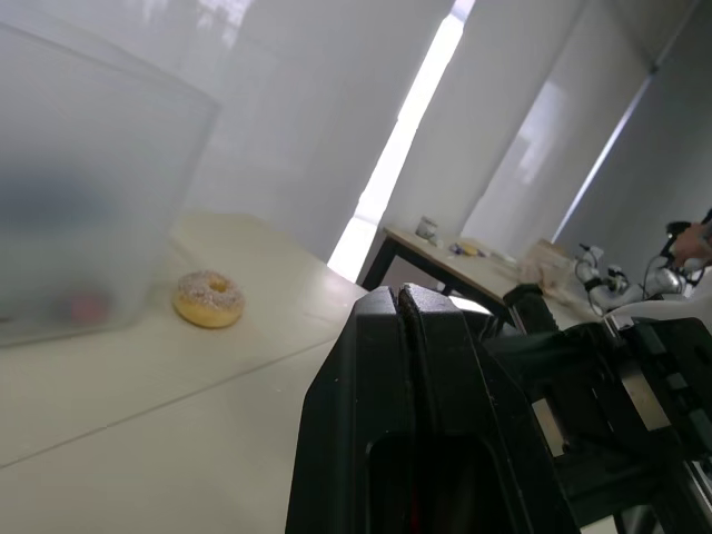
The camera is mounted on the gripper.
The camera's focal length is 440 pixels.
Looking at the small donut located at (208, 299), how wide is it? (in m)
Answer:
0.074 meters
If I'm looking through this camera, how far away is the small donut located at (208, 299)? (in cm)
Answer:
46.2 centimeters
